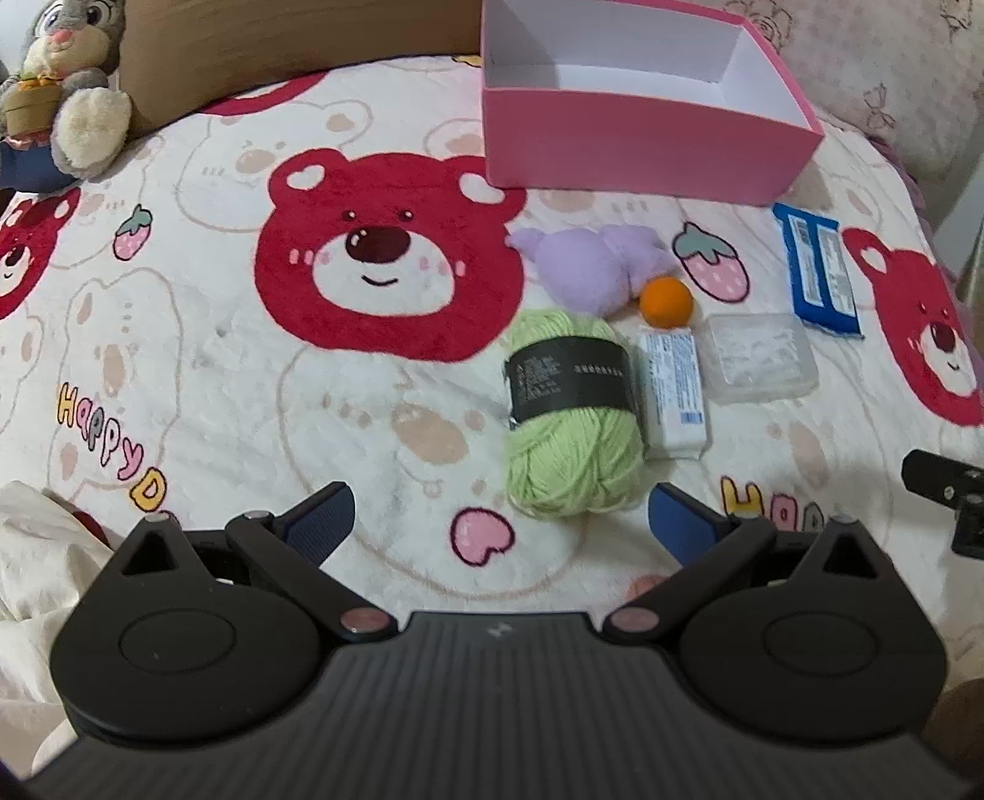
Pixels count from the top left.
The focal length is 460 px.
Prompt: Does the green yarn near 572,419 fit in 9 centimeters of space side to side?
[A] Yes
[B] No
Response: [A]

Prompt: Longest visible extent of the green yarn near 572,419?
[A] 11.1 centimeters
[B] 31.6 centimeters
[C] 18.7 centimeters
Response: [A]

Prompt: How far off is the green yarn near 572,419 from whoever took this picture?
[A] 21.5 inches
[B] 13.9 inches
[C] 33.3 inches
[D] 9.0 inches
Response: [D]

